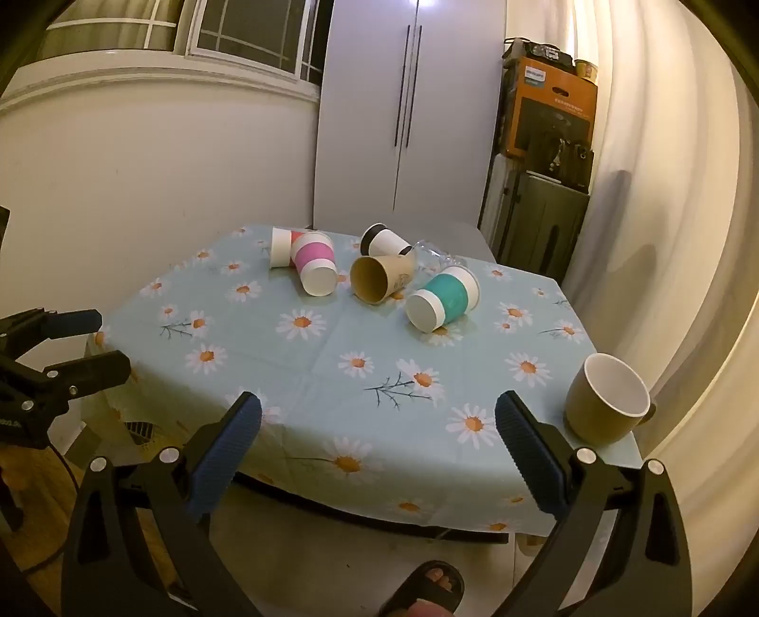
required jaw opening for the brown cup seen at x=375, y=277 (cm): 6.2
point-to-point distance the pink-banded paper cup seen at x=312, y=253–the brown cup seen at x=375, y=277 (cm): 10.1
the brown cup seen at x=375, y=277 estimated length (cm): 9.6
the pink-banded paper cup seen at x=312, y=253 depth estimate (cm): 42.2
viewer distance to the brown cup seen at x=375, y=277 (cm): 42.9
